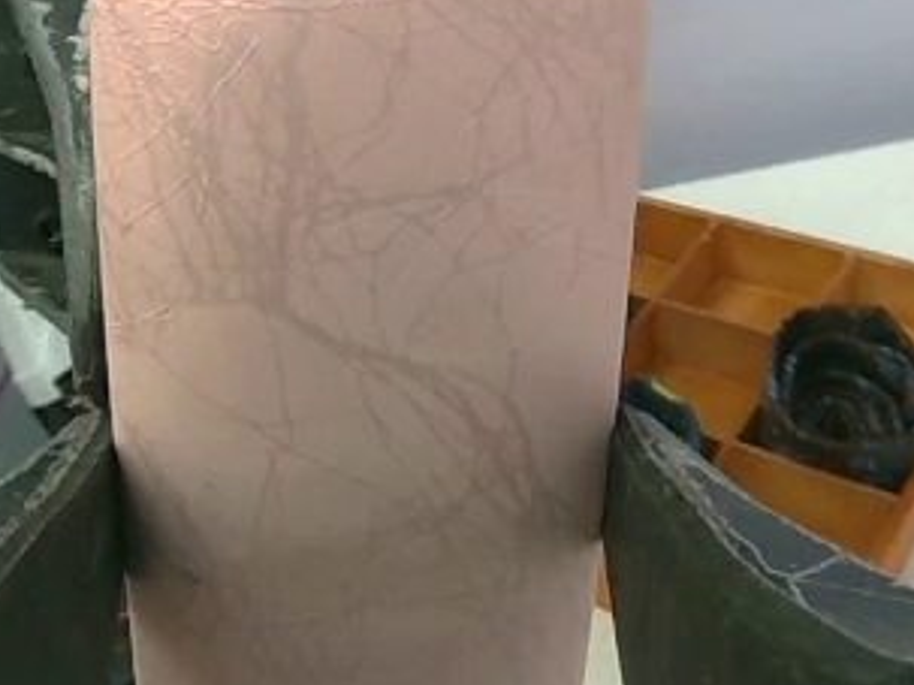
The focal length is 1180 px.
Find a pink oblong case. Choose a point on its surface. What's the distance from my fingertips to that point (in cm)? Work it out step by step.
Where the fingertips would meet: at (371, 436), depth ≈ 14.9 cm
Pink oblong case: at (369, 13), depth ≈ 11.4 cm
Forward = object depth - fingertip depth = 11.4 - 14.9 = -3.5 cm
Right of the fingertips ≈ 0.0 cm
Down from the fingertips ≈ -4.5 cm
Total distance = √(forward² + right² + down²) = √((-3.5)² + 0.0² + (-4.5)²) = 5.7 cm
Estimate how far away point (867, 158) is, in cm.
82.0
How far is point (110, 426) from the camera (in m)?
0.14
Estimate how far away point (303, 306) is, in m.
0.12
